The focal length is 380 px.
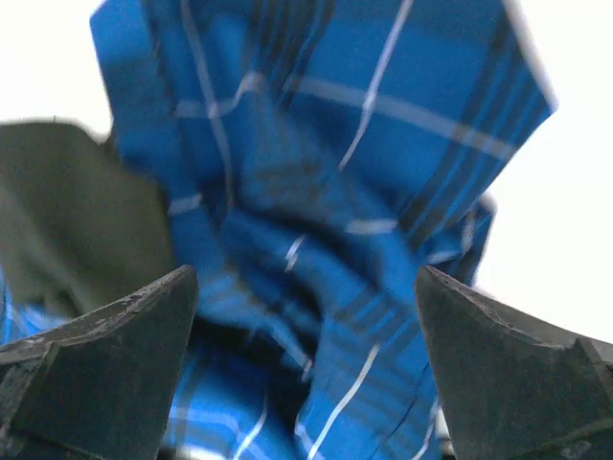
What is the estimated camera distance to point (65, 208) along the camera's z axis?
0.183 metres

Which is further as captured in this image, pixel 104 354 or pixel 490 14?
pixel 490 14

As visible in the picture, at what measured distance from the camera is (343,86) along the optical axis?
0.201m

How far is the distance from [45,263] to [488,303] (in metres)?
0.200

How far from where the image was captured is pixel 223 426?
0.234 metres

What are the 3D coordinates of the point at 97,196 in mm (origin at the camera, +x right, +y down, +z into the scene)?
(-105, -16, 184)

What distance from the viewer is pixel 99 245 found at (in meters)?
0.184

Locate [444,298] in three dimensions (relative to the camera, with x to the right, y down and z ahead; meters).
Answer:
(0.042, 0.021, 0.116)

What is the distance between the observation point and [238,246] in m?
0.202

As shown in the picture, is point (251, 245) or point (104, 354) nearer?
point (104, 354)

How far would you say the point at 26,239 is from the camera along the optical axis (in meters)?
0.185

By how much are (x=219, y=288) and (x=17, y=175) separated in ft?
0.363

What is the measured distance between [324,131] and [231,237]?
0.077 meters

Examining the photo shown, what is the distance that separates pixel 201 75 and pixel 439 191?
0.473ft

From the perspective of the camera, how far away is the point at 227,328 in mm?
227

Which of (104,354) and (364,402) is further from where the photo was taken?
(364,402)

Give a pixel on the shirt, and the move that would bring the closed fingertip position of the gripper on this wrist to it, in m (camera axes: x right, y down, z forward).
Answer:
(335, 144), offset (0.016, -0.064, 0.055)

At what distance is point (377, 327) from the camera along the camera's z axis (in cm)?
19.0
